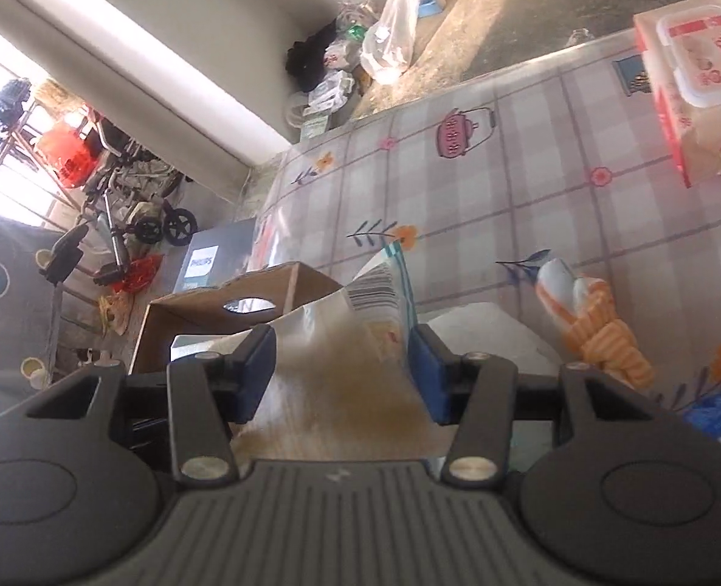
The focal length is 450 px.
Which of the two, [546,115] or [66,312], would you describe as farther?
[66,312]

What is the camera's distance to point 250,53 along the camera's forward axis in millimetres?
1564

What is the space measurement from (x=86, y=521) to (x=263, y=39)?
1.921 meters

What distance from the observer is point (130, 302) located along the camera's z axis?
7.064 feet

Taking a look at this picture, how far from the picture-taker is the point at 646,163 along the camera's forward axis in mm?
331

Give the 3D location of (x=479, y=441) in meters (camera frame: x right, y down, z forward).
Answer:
(0.019, 0.024, 0.068)

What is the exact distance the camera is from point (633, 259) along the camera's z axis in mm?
321

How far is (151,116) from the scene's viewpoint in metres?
1.532

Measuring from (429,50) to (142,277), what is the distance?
5.460 feet

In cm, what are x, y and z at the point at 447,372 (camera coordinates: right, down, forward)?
(1.9, 1.8, 10.0)

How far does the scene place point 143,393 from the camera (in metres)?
0.082

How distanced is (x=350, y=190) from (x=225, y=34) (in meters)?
1.296

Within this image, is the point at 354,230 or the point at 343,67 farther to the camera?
the point at 343,67

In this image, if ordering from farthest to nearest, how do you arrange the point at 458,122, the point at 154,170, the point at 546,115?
the point at 154,170 > the point at 458,122 > the point at 546,115

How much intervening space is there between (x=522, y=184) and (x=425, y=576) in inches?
17.09

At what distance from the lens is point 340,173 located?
0.630 metres

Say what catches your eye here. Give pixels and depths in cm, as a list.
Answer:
- box (211, 311): 52.9 cm
- orange-striped cloth (600, 327): 28.4 cm
- plaid sheet (455, 199): 48.0 cm

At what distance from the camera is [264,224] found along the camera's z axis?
0.725 metres
